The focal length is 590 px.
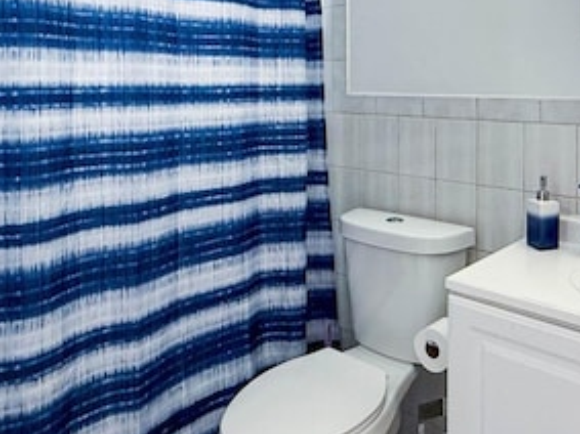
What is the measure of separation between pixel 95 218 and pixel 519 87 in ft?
3.86

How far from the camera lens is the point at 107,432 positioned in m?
1.66

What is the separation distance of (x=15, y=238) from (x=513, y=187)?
127 cm

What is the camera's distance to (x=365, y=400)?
5.15 feet

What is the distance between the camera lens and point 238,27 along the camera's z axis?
1725mm

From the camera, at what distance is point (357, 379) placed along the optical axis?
1664mm

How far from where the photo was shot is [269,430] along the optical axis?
1.48 m

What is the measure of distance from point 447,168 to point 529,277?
538mm

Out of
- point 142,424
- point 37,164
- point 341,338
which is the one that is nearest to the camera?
point 37,164

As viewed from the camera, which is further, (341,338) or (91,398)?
(341,338)

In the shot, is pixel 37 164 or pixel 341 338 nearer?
pixel 37 164

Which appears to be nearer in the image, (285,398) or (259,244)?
(285,398)

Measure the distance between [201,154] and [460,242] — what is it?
2.57 feet

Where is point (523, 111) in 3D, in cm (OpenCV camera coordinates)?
(65, -30, 156)

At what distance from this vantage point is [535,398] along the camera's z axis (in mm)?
1196

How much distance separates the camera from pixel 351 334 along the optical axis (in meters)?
2.11

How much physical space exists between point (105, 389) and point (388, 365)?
0.76 metres

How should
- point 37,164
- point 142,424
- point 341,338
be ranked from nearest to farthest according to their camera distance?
point 37,164
point 142,424
point 341,338

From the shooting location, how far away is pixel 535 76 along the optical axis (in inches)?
59.8

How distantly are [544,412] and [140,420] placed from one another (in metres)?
1.05

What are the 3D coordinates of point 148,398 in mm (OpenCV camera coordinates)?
(-370, 473, 1730)

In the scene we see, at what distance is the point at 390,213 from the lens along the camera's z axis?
192cm

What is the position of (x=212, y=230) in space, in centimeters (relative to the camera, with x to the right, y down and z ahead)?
(-22, 3, 178)
